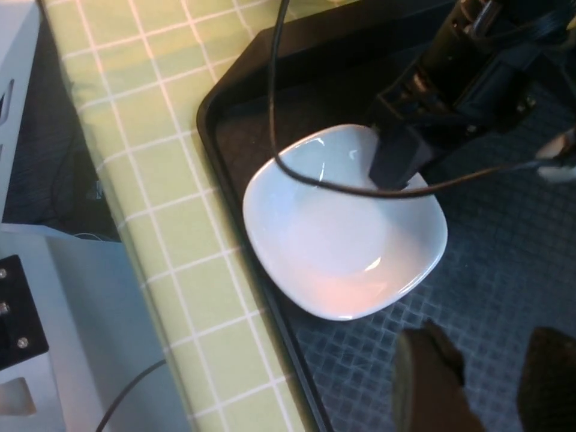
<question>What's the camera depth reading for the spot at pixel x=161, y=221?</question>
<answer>390 mm</answer>
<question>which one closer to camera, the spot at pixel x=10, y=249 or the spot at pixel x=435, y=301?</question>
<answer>the spot at pixel x=435, y=301</answer>
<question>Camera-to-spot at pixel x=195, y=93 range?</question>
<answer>420 mm</answer>
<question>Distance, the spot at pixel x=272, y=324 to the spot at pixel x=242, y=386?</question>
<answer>45 mm</answer>
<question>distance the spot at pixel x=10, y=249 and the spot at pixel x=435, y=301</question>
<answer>467 mm</answer>
